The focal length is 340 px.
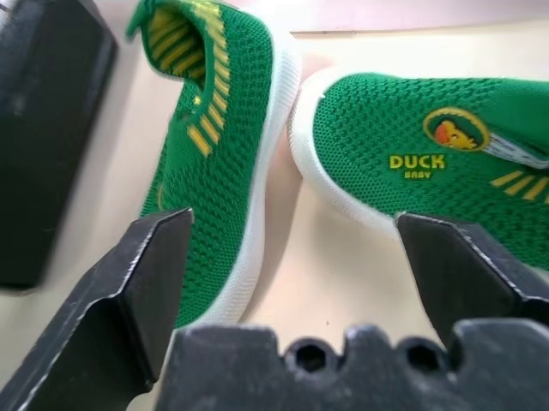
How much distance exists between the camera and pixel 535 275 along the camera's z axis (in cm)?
6.3

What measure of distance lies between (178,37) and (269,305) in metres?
0.136

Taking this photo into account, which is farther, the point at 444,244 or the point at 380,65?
the point at 380,65

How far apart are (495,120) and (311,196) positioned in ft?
0.281

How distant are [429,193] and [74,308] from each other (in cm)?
13.3

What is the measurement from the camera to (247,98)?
15.1cm

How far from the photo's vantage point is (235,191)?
0.503ft

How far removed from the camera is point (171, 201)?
0.499 feet

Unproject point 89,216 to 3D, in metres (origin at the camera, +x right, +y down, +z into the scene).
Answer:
(-0.121, 0.007, 0.225)

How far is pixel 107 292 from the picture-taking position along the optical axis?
0.058 m

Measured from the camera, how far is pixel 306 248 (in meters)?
0.170

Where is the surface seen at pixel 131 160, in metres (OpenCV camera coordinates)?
(-0.094, -0.031, 0.229)

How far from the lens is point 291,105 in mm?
166

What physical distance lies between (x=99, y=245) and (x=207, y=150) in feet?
0.381

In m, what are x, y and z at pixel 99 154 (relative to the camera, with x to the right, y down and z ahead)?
(-0.122, -0.036, 0.241)

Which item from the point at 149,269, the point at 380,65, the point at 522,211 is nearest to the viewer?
the point at 149,269

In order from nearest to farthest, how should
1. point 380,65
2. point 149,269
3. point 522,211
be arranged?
point 149,269 < point 522,211 < point 380,65

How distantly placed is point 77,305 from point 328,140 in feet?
0.412

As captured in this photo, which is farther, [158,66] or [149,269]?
[158,66]

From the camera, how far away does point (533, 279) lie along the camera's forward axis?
6.2cm

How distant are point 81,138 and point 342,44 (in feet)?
0.620

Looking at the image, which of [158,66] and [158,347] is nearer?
[158,347]

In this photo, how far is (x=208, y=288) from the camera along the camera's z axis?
15.0cm
